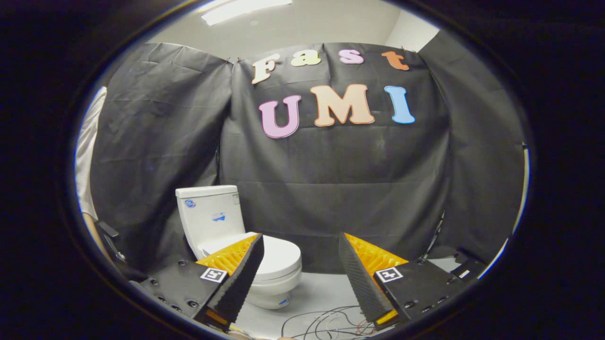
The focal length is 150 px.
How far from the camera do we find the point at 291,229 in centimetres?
88.2

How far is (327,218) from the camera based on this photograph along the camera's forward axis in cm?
82.8

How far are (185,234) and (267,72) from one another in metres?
1.328

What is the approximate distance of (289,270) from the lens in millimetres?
413

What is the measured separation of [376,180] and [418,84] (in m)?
0.807

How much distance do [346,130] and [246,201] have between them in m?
0.792

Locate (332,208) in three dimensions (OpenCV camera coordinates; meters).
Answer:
(0.139, 0.199, 0.821)

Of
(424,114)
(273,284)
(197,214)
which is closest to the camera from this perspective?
(273,284)

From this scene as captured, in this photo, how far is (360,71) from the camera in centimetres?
70.5

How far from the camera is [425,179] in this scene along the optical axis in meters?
0.680

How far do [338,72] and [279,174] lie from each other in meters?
0.824

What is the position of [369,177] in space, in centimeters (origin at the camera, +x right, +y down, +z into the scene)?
(33.3, 1.0, 76.7)

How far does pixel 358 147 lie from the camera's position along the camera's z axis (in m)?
0.763

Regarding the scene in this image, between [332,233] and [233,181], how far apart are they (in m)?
0.730

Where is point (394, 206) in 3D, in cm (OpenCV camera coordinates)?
(47.9, 19.0, 72.9)

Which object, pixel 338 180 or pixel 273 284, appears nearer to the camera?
pixel 273 284

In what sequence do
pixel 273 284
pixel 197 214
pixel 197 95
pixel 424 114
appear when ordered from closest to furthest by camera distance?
pixel 273 284, pixel 197 214, pixel 424 114, pixel 197 95

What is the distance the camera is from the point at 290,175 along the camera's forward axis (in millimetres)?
879

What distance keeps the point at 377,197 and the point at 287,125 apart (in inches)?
27.09

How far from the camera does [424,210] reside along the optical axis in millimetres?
663

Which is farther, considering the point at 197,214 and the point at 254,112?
the point at 254,112

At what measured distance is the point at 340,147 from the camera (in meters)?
0.789

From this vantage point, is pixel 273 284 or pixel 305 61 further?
pixel 305 61
